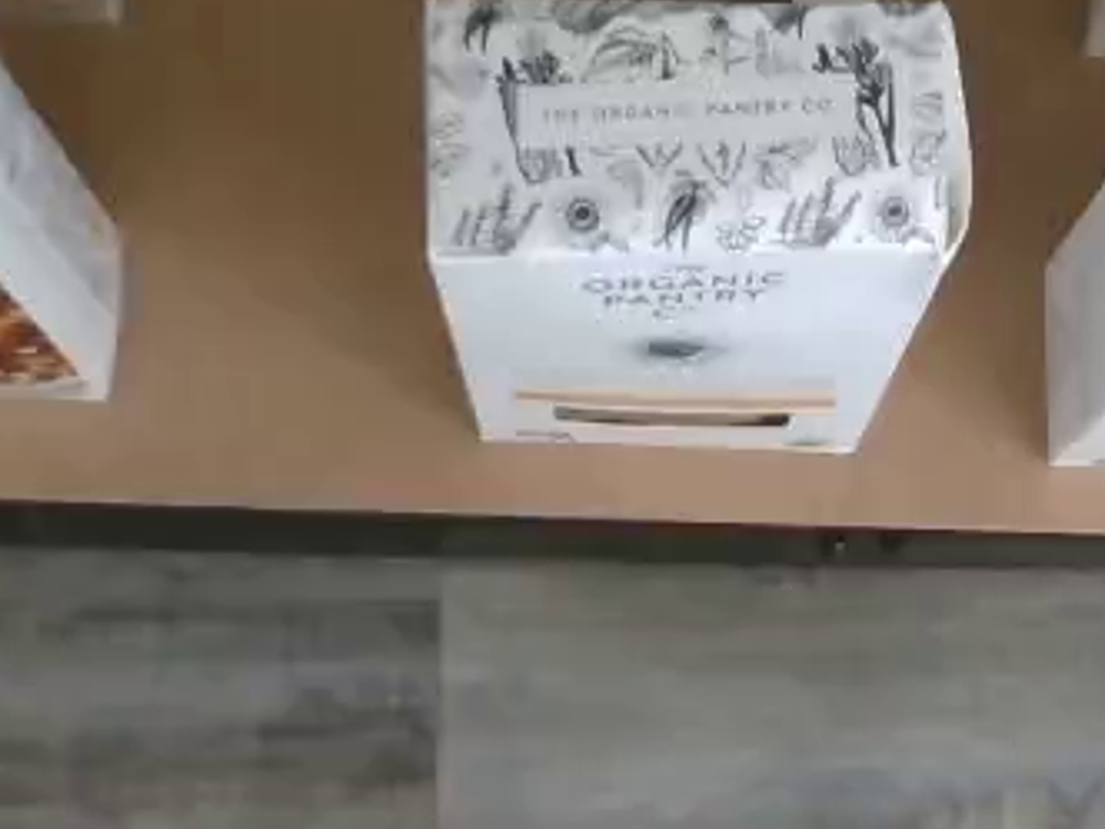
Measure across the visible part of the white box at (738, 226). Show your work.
True span ≈ 12.1 cm
Edge pixels: (429, 220), (962, 231)
Span in pixels = √((962 - 429)² + (231 - 220)²) = 533 px
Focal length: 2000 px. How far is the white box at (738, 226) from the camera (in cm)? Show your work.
Depth = focal length · true span / span in pixels = 2000 · 12.1 / 533 = 45.4 cm
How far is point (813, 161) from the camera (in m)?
0.45
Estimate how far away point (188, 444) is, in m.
0.64
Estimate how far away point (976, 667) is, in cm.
69.7
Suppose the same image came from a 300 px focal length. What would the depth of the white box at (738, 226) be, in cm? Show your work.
Depth = focal length · true span / span in pixels = 300 · 12.1 / 533 = 6.8 cm
